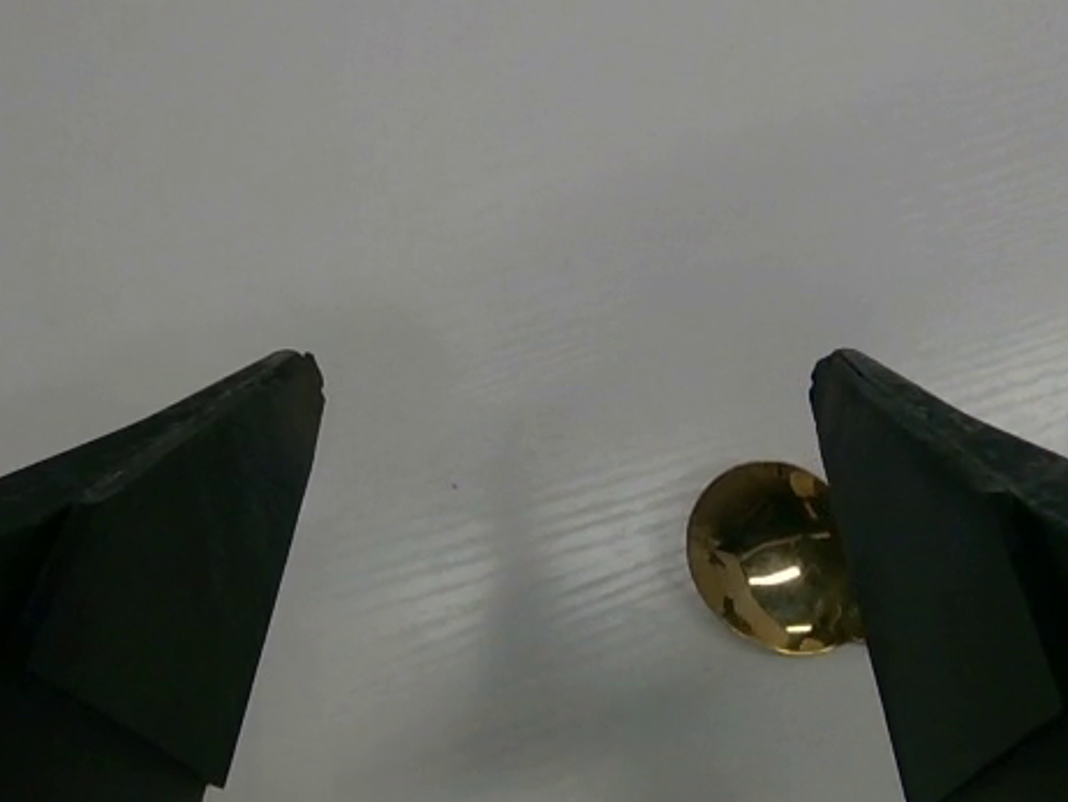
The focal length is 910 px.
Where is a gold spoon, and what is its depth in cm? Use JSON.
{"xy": [766, 558], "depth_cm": 19.1}
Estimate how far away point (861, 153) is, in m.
0.25
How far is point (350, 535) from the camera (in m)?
0.23
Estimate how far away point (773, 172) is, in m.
0.25
